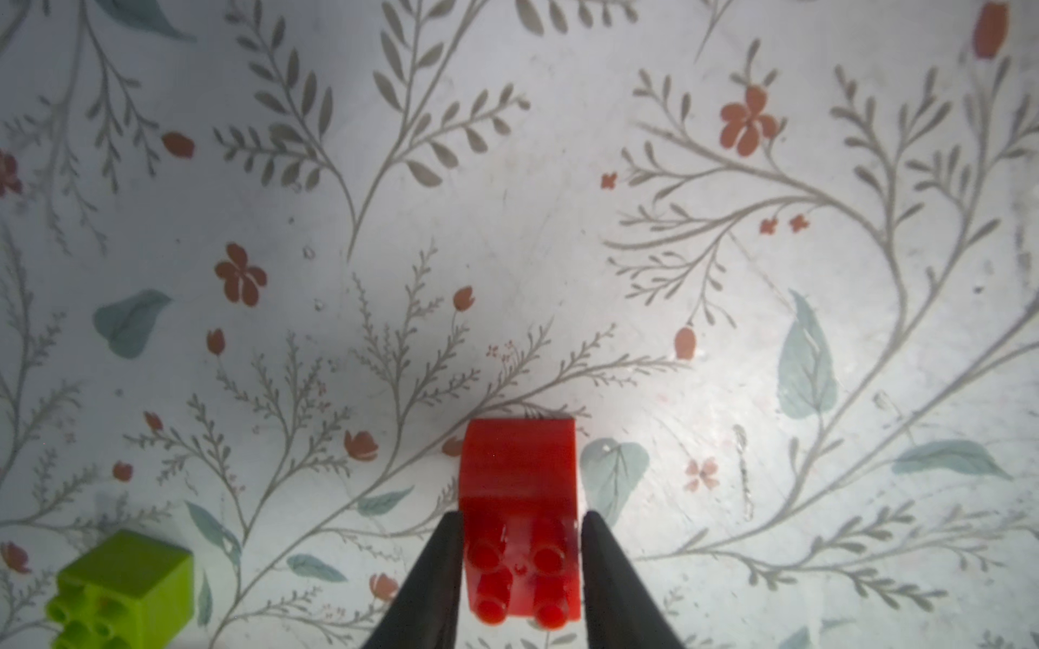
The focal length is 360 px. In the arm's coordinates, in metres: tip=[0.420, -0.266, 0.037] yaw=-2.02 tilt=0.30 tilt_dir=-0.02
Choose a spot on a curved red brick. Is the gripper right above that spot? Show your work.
Curved red brick: pixel (517, 467)
Where the gripper would land: (518, 529)
Offset right in the picture ≈ 0.000 m
Offset up in the picture ≈ 0.016 m
Picture right, in the arm's axes = (cos(yaw), sin(yaw)) = (cos(-2.02), sin(-2.02)) = (-0.434, -0.901)
Picture up, in the arm's axes = (-sin(yaw), cos(yaw)) = (0.901, -0.434)
Move = offset right × picture right + offset up × picture up = 0.000 × (-0.434, -0.901) + 0.016 × (0.901, -0.434) = (0.014, -0.007) m
New position = tip + move = (0.420, -0.266) + (0.014, -0.007) = (0.434, -0.273) m
Length of the move = √(0.014² + (-0.007)²) = 0.016 m
Lined up (within 0.02 m)? 0.016 < 0.02, so yes
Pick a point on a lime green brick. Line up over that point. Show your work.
Lime green brick: pixel (120, 590)
Where the gripper would land: (518, 529)
Offset right in the picture ≈ -0.138 m
Offset up in the picture ≈ -0.040 m
Picture right, in the arm's axes = (cos(yaw), sin(yaw)) = (cos(-2.02), sin(-2.02)) = (-0.434, -0.901)
Picture up, in the arm's axes = (-sin(yaw), cos(yaw)) = (0.901, -0.434)
Move = offset right × picture right + offset up × picture up = -0.138 × (-0.434, -0.901) + (-0.040) × (0.901, -0.434) = (0.024, 0.142) m
New position = tip + move = (0.420, -0.266) + (0.024, 0.142) = (0.444, -0.124) m
Length of the move = √(0.024² + 0.142²) = 0.144 m
Lined up before the move (within 0.02 m)? 0.144 ≥ 0.02, so no
